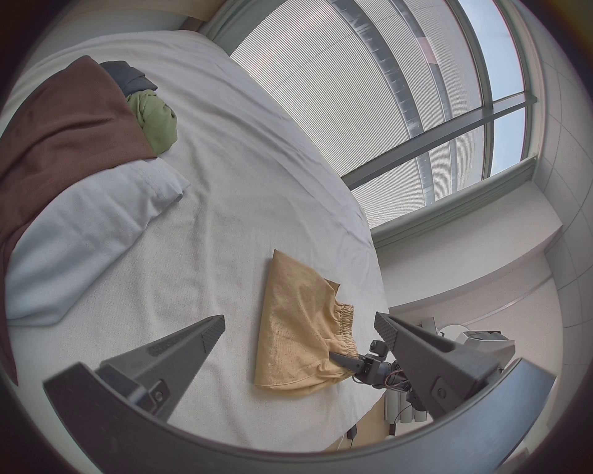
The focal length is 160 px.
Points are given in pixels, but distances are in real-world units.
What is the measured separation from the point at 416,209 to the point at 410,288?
2.998ft

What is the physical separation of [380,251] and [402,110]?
1.59 m

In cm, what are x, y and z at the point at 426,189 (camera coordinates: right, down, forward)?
(135.3, -50.1, 133.6)

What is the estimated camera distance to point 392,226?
164.3 cm

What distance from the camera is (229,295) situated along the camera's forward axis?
0.22 meters

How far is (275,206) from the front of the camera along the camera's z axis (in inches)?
15.16

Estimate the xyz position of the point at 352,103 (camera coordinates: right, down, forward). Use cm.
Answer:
(39.9, -95.9, 89.8)

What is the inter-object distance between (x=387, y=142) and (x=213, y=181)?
1444mm

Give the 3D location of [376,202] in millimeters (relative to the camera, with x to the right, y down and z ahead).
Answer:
(834, -363, 1531)

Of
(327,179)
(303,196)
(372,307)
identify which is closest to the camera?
(303,196)

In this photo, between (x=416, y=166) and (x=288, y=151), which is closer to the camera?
(x=288, y=151)

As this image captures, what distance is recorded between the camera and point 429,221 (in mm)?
1511

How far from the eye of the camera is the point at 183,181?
20.4 cm

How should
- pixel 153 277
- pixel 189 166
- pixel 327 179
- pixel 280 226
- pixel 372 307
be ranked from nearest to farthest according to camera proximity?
pixel 153 277, pixel 189 166, pixel 280 226, pixel 372 307, pixel 327 179

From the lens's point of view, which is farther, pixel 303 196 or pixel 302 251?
pixel 303 196

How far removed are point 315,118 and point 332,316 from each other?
49.21 inches

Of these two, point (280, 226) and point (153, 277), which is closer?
point (153, 277)

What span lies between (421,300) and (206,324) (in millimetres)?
2195

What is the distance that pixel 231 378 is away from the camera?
0.16 metres

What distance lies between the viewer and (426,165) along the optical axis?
1.14 metres

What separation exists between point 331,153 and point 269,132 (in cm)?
89.1

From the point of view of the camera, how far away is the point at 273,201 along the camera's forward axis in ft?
1.26

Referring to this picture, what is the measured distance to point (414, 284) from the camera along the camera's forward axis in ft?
5.18
